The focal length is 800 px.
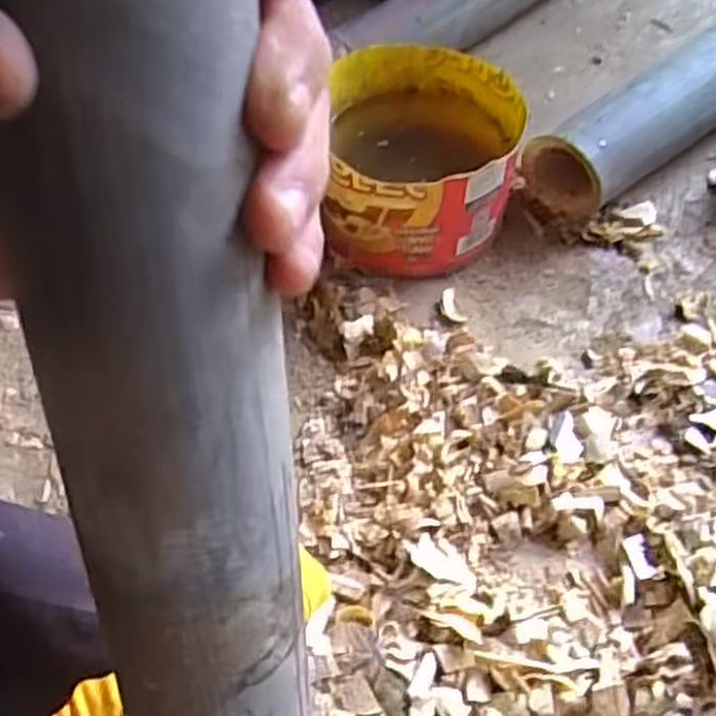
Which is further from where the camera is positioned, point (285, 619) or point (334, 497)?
point (334, 497)

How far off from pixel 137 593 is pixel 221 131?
11.6 centimetres

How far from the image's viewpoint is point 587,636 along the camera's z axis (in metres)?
0.454

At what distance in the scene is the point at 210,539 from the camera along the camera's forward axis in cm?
19.3

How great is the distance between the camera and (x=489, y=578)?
480 mm

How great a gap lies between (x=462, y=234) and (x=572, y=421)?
0.498 ft

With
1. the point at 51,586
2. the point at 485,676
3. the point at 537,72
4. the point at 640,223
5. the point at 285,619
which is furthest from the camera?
the point at 537,72

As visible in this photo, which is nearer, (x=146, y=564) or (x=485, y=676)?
(x=146, y=564)

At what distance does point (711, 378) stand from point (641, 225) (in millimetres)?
135

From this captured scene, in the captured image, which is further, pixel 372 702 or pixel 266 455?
pixel 372 702

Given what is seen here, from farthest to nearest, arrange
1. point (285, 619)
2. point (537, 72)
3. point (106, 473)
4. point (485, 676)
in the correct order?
point (537, 72)
point (485, 676)
point (285, 619)
point (106, 473)

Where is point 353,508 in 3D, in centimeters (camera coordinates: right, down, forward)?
(-0.3, 9.5, 50.3)

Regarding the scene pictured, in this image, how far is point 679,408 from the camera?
1.720 ft

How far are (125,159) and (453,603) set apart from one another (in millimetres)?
378

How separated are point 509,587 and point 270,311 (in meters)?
0.346

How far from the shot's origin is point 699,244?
1.975 ft

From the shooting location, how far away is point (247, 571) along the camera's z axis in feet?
0.671

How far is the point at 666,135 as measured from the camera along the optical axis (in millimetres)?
596

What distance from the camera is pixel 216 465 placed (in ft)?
0.602

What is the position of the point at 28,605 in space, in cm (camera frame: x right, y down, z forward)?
(-11.3, 8.5, 27.1)

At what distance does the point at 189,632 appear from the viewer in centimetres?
20.7

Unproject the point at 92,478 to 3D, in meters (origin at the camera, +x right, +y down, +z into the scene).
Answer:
(-0.062, 0.028, 0.185)

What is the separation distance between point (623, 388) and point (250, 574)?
382 millimetres
